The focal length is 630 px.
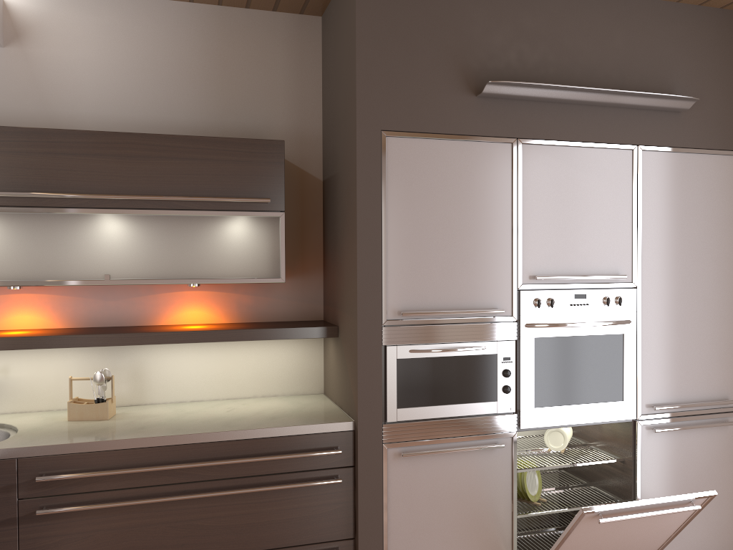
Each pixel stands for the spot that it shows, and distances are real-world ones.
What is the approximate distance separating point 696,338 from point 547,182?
1.05 meters

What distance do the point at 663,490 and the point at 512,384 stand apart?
0.94m

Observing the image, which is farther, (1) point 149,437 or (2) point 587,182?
(2) point 587,182

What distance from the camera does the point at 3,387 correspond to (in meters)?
2.65

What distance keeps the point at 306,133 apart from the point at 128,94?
0.80m

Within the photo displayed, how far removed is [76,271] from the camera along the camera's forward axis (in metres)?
2.44

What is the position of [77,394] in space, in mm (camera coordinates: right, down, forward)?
(-1245, 517, 2737)

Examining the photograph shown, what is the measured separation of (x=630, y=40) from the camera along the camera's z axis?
2798mm

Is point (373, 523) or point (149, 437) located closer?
point (149, 437)

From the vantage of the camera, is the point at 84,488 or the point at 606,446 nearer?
the point at 84,488

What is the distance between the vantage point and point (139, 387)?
111 inches

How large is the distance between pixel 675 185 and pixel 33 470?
9.38 feet

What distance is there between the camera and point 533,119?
2.67 meters

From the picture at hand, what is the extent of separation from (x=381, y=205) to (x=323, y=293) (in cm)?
71

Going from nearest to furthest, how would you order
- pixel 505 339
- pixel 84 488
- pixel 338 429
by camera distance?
pixel 84 488
pixel 338 429
pixel 505 339

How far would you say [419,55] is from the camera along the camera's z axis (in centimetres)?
252

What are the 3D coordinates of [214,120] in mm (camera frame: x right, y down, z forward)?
(-690, -700, 2880)

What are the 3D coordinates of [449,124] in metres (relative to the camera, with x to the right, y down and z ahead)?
(0.33, -0.61, 2.56)

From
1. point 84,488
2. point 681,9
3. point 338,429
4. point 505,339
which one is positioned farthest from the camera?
point 681,9

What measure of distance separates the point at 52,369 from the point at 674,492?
2827 mm

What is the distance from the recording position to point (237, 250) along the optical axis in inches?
103

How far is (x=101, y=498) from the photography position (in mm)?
2248

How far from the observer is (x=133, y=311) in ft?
9.17
